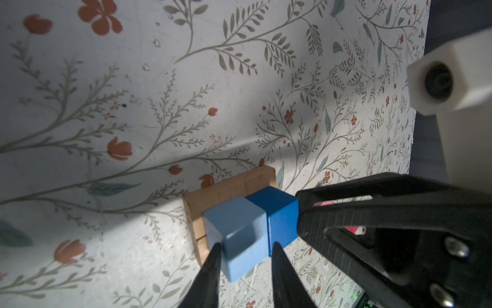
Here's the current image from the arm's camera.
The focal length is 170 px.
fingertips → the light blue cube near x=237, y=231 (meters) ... 0.013
